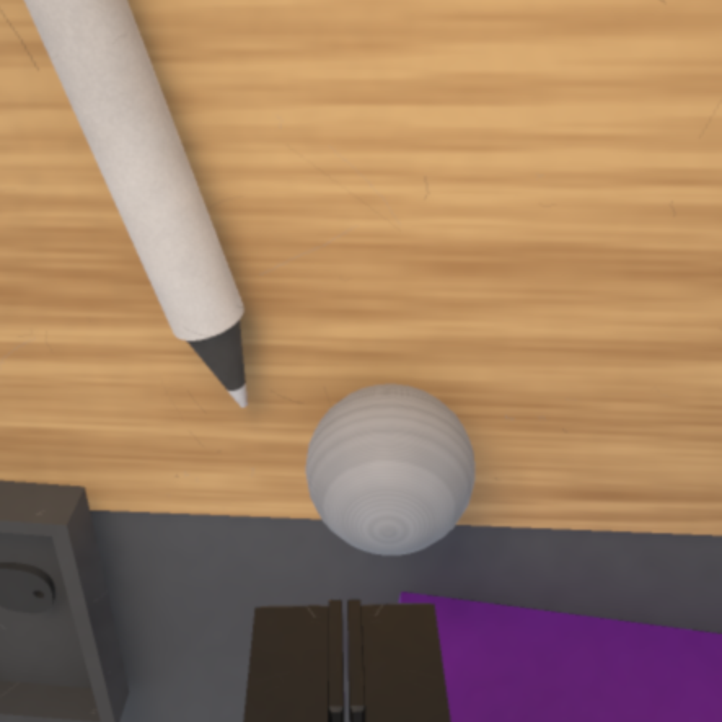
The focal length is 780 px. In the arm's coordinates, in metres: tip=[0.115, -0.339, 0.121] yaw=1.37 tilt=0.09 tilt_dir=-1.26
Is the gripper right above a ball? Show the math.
Ball: at (390, 470)
Going straight down, the gripper lands at: (370, 312)
Offset right in the picture ≈ 0.006 m
Offset up in the picture ≈ -0.018 m
Picture right, in the arm's axes = (cos(yaw), sin(yaw)) = (cos(1.37), sin(1.37)) = (0.199, 0.980)
Picture up, in the arm's axes = (-sin(yaw), cos(yaw)) = (-0.980, 0.199)
Move = offset right × picture right + offset up × picture up = 0.006 × (0.199, 0.980) + (-0.018) × (-0.980, 0.199) = (0.019, 0.002) m
Goal = tip + move = (0.115, -0.339) + (0.019, 0.002) = (0.134, -0.337) m
Distance to move = √(0.019² + 0.002²) = 0.019 m
Lined up (within 0.02 m)? 0.019 < 0.02, so yes
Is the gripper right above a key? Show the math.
Key: at (4, 585)
Going straight down, the gripper lands at: (370, 312)
Offset right in the picture ≈ -0.121 m
Offset up in the picture ≈ -0.107 m
Picture right, in the arm's axes = (cos(yaw), sin(yaw)) = (cos(1.37), sin(1.37)) = (0.199, 0.980)
Picture up, in the arm's axes = (-sin(yaw), cos(yaw)) = (-0.980, 0.199)
Move = offset right × picture right + offset up × picture up = -0.121 × (0.199, 0.980) + (-0.107) × (-0.980, 0.199) = (0.081, -0.140) m
Goal = tip + move = (0.115, -0.339) + (0.081, -0.140) = (0.196, -0.479) m
Distance to move = √(0.081² + (-0.140)²) = 0.162 m
Lined up (within 0.02 m)? 0.162 ≥ 0.02, so no
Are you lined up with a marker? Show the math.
Marker: at (140, 158)
Going straight down, the gripper lands at: (370, 312)
Offset right in the picture ≈ -0.046 m
Offset up in the picture ≈ 0.047 m
Picture right, in the arm's axes = (cos(yaw), sin(yaw)) = (cos(1.37), sin(1.37)) = (0.199, 0.980)
Picture up, in the arm's axes = (-sin(yaw), cos(yaw)) = (-0.980, 0.199)
Move = offset right × picture right + offset up × picture up = -0.046 × (0.199, 0.980) + 0.047 × (-0.980, 0.199) = (-0.055, -0.036) m
Goal = tip + move = (0.115, -0.339) + (-0.055, -0.036) = (0.060, -0.375) m
Distance to move = √((-0.055)² + (-0.036)²) = 0.066 m
Lined up (within 0.02 m)? 0.066 ≥ 0.02, so no
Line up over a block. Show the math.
Block: at (611, 685)
Going straight down, the gripper lands at: (370, 312)
Offset right in the picture ≈ 0.077 m
Offset up in the picture ≈ -0.117 m
Picture right, in the arm's axes = (cos(yaw), sin(yaw)) = (cos(1.37), sin(1.37)) = (0.199, 0.980)
Picture up, in the arm's axes = (-sin(yaw), cos(yaw)) = (-0.980, 0.199)
Move = offset right × picture right + offset up × picture up = 0.077 × (0.199, 0.980) + (-0.117) × (-0.980, 0.199) = (0.130, 0.052) m
Goal = tip + move = (0.115, -0.339) + (0.130, 0.052) = (0.245, -0.287) m
Distance to move = √(0.130² + 0.052²) = 0.140 m
Lined up to begin with (within 0.02 m)? 0.140 ≥ 0.02, so no
